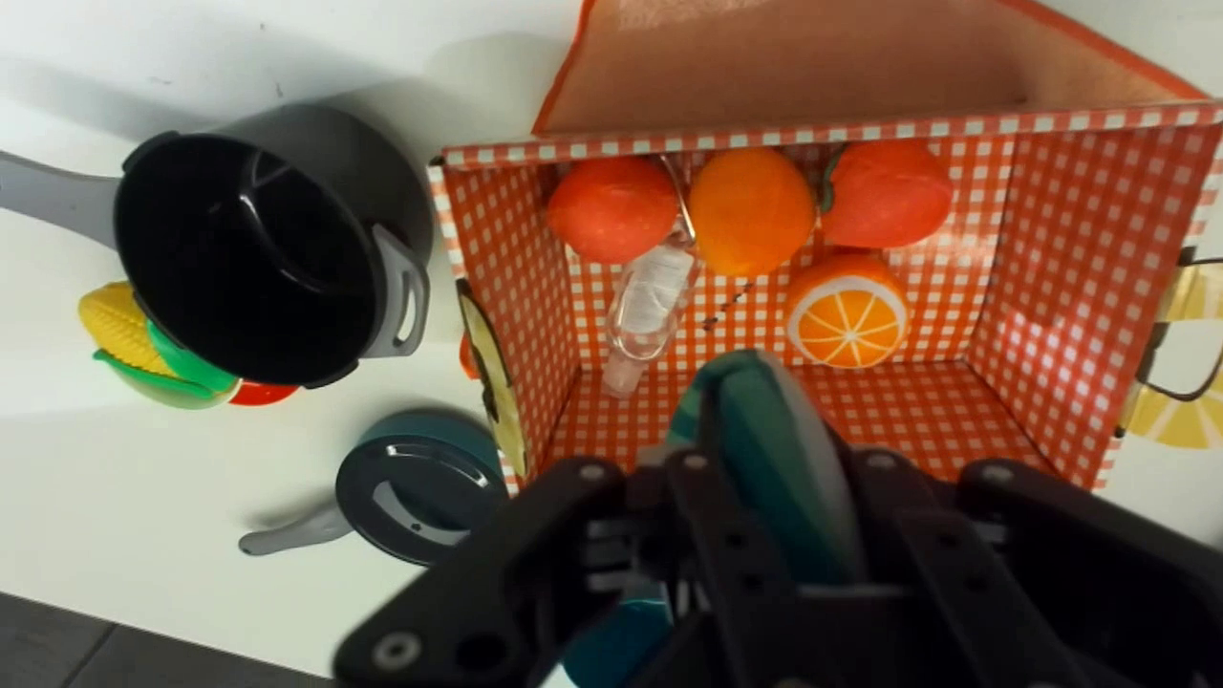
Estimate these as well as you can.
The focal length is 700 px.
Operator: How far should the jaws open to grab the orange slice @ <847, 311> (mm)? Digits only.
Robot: 53
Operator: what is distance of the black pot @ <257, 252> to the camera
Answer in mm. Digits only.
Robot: 363
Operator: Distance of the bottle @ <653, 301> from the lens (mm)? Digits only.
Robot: 356
